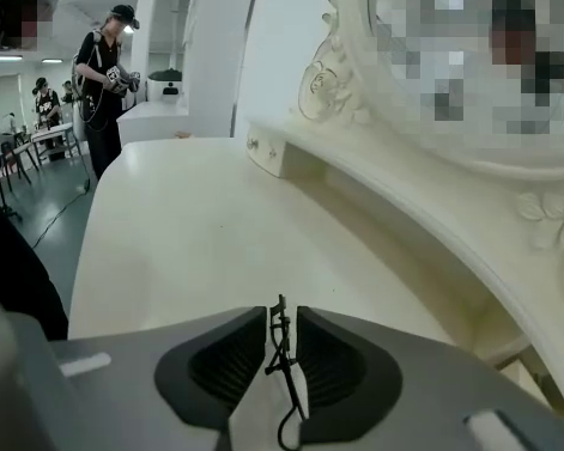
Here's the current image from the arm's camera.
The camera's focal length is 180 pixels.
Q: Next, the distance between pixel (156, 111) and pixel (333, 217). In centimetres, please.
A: ~112 centimetres.
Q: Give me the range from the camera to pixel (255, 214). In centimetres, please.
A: ~25 centimetres.
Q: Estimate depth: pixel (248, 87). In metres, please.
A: ~0.73 metres.
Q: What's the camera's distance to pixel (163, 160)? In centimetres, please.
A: ~33 centimetres.
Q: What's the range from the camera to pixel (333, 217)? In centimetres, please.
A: ~28 centimetres.
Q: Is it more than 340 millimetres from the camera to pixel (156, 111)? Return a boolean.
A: True
